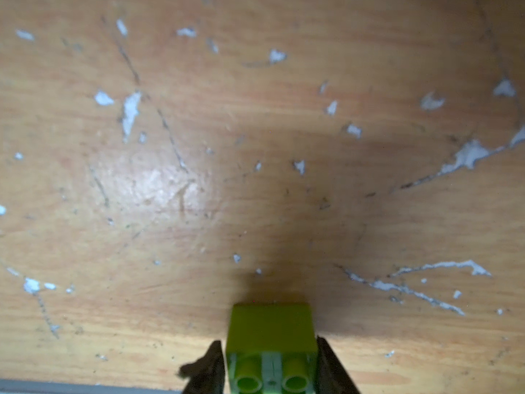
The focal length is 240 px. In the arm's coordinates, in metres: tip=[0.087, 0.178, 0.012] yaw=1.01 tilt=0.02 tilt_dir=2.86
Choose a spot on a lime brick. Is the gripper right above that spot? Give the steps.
Lime brick: at (270, 326)
Going straight down, the gripper lands at: (263, 353)
Error right in the picture ≈ 0.002 m
Error up in the picture ≈ 0.013 m
Picture right, in the arm's axes = (cos(yaw), sin(yaw)) = (cos(1.01), sin(1.01)) = (0.532, 0.847)
Picture up, in the arm's axes = (-sin(yaw), cos(yaw)) = (-0.847, 0.532)
Move = error right × picture right + error up × picture up = 0.002 × (0.532, 0.847) + 0.013 × (-0.847, 0.532) = (-0.010, 0.009) m
Goal = tip + move = (0.087, 0.178) + (-0.010, 0.009) = (0.077, 0.187) m
Length of the move = √((-0.010)² + 0.009²) = 0.013 m
Lined up (within 0.02 m)? 0.013 < 0.02, so yes
